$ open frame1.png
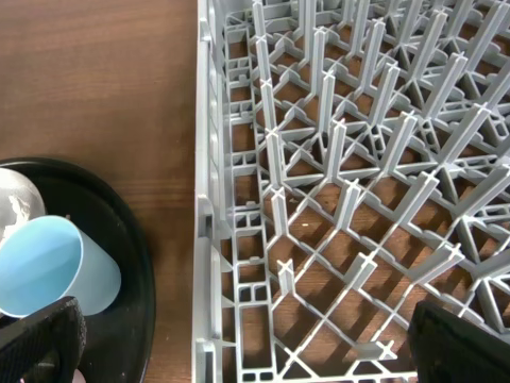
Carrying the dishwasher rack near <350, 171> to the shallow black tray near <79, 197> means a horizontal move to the left in the frame.
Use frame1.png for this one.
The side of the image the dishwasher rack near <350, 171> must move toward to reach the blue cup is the left.
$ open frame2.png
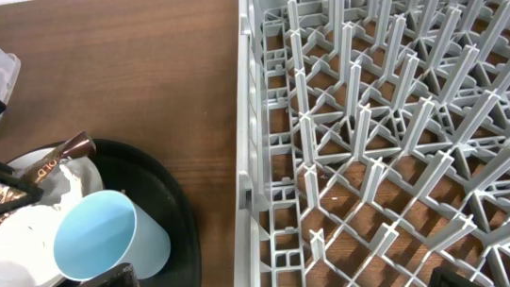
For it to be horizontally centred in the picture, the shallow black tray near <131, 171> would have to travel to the right.
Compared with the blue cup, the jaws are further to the right in the image.
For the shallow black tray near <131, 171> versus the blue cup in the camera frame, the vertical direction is up.
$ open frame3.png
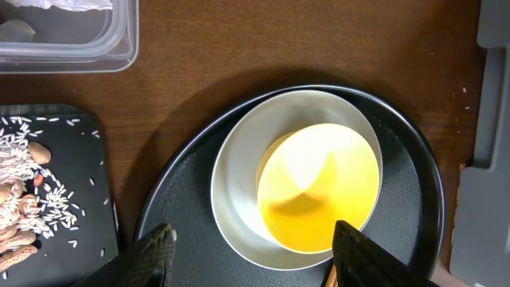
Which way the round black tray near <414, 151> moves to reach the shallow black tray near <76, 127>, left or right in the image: left.
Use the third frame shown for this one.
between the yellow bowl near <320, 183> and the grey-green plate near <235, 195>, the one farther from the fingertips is the yellow bowl.
